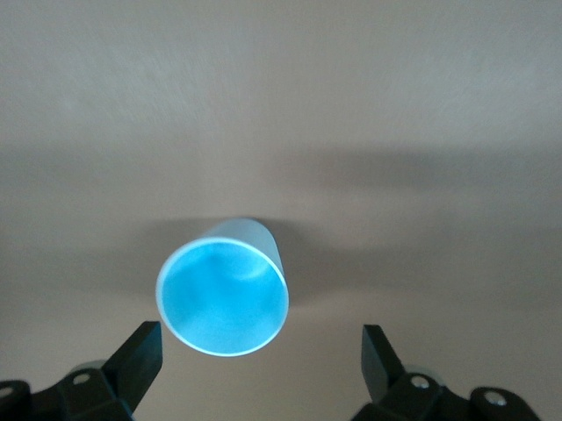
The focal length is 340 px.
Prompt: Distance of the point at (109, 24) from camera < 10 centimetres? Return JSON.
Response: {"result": false}

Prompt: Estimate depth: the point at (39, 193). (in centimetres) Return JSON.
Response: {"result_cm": 26.3}

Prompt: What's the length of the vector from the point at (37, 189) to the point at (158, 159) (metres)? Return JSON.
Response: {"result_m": 0.099}

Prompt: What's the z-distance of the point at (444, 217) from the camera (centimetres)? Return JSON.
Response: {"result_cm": 27.5}

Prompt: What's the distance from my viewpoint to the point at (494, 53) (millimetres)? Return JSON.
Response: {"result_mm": 243}

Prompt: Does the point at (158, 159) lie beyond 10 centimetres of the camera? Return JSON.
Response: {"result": true}

